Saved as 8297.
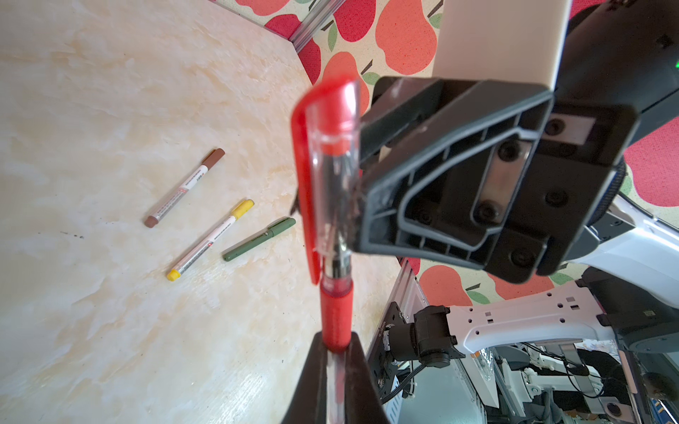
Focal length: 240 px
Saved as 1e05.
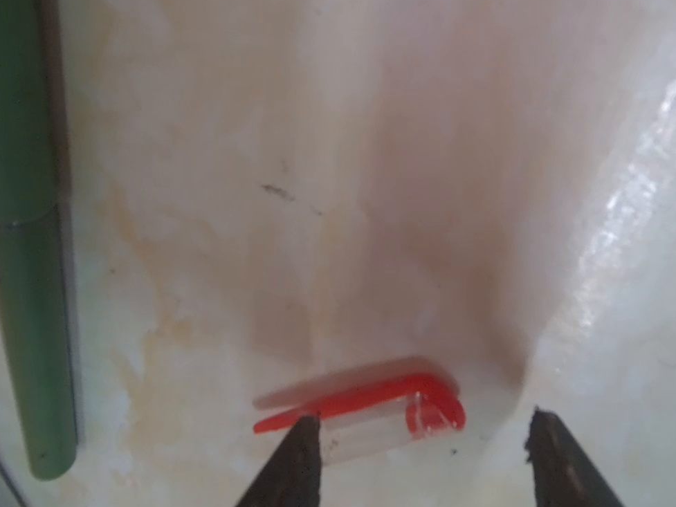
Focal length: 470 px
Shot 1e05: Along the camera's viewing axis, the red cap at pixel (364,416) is 123 mm out.
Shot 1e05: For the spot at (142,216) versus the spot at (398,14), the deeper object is the spot at (142,216).
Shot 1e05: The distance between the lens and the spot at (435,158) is 83 mm.
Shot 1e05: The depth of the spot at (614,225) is 79 mm.
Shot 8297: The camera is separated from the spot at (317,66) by 757 mm.
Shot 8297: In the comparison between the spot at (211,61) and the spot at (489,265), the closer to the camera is the spot at (489,265).
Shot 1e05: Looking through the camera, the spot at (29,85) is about 90 mm away.
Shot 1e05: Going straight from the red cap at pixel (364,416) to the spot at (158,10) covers 95 mm.
